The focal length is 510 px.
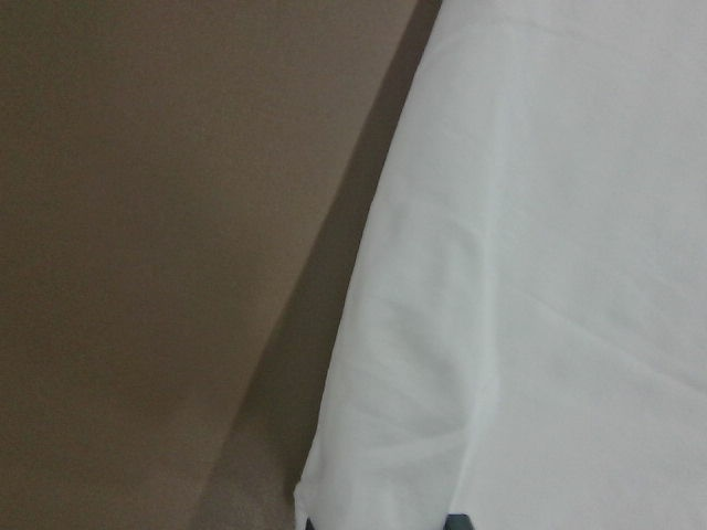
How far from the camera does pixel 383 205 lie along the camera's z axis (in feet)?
0.566

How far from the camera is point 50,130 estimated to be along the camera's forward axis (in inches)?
5.70

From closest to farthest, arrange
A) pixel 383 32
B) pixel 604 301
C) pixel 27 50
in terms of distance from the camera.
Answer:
pixel 27 50, pixel 383 32, pixel 604 301

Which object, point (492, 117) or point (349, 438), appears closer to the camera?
point (349, 438)

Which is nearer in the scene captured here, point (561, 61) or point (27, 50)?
point (27, 50)

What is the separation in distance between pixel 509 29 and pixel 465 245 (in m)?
0.080

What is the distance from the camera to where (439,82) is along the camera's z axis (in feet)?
0.584

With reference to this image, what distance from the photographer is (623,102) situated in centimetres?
20.0

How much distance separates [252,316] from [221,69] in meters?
0.077

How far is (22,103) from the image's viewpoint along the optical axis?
0.468 feet

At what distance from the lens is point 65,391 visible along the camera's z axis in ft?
0.482

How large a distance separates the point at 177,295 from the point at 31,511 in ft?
0.238

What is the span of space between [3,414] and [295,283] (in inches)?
3.53

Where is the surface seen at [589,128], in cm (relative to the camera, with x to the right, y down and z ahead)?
(9.0, -5.3, 19.5)

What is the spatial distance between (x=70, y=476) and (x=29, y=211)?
0.077 meters

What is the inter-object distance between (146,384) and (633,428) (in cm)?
18.1

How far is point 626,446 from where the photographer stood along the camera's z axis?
20.1cm

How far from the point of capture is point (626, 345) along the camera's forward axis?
0.201 m

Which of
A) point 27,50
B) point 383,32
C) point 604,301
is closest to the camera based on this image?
point 27,50

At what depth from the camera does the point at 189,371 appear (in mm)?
157

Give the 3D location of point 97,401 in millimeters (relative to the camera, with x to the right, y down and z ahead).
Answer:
(-75, 39, 149)

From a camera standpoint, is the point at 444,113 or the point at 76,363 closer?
the point at 76,363

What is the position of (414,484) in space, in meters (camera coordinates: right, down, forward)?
(0.019, 0.067, 0.160)
